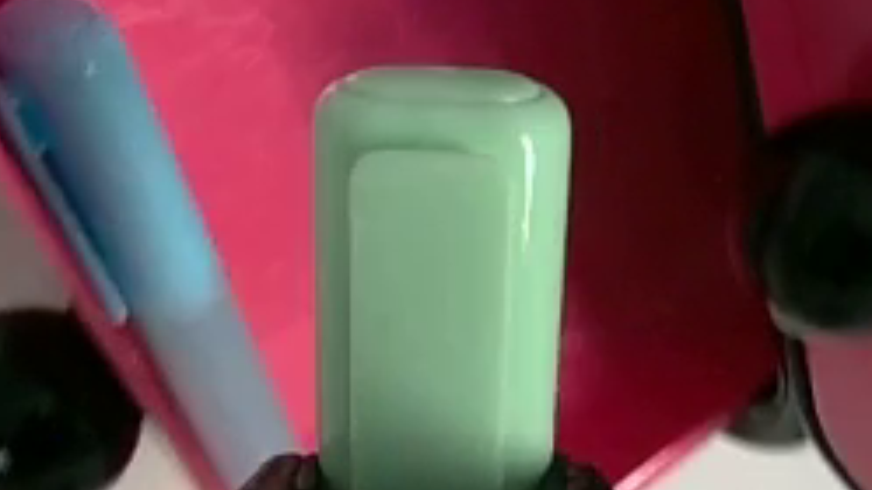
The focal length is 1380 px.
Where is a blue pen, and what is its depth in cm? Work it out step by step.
Location: (64, 92)
Endpoints: (87, 264), (193, 203)
Apparent size = sqrt((193 - 87)^2 + (264 - 203)^2) = 122 px
Real size: about 1.6 cm
Depth = focal length * real size / apparent size = 1380 * 1.6 / 122 = 18.1 cm
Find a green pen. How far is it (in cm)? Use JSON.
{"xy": [436, 162], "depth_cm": 11.9}
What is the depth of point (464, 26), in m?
0.222
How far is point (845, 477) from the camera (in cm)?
24.7
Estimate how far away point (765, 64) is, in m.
0.190
